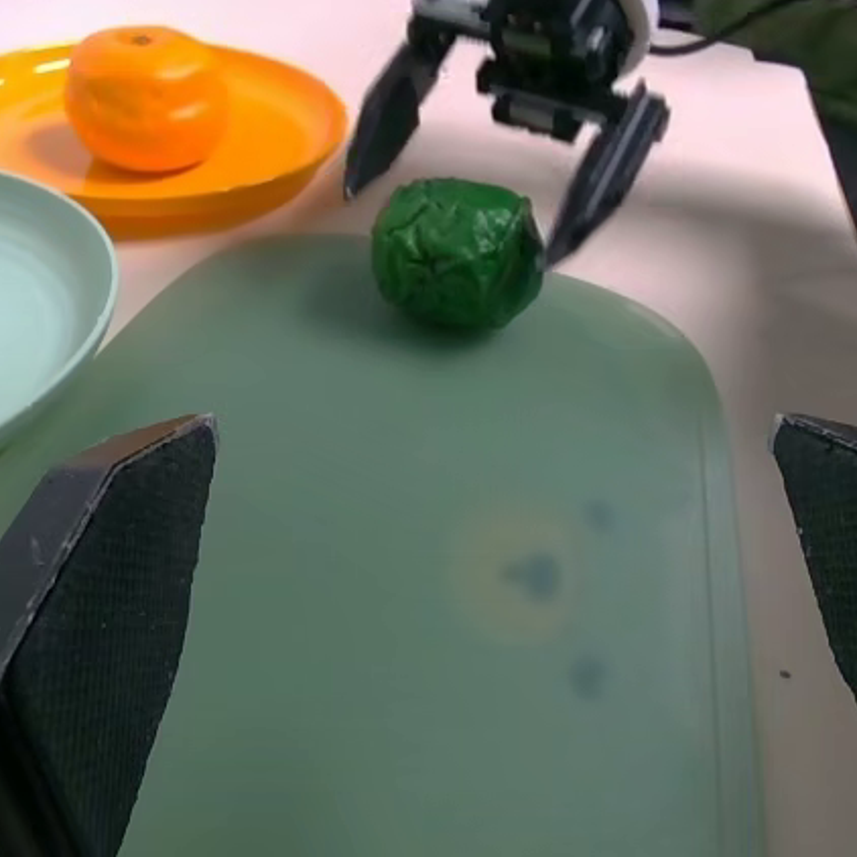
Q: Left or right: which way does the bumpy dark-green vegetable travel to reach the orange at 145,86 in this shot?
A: left
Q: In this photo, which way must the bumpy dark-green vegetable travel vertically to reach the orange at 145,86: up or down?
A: up
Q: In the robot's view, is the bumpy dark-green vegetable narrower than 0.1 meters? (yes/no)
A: Yes.
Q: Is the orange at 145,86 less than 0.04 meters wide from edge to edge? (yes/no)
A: No.
